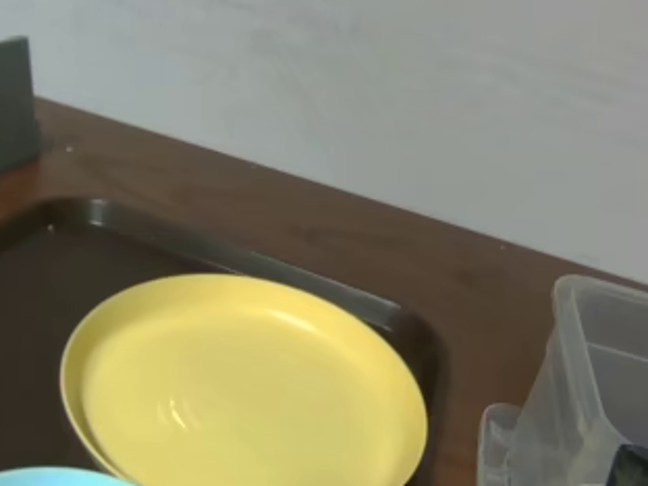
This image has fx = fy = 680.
Query: nearer the camera? point (x=142, y=200) or point (x=293, y=117)
Result: point (x=142, y=200)
Query: The plain white wall @ (x=437, y=55) — depth?
Result: approx. 0.568 meters
Query: Which one is more in the foreground, point (x=268, y=21) or point (x=341, y=414)?
Result: point (x=341, y=414)
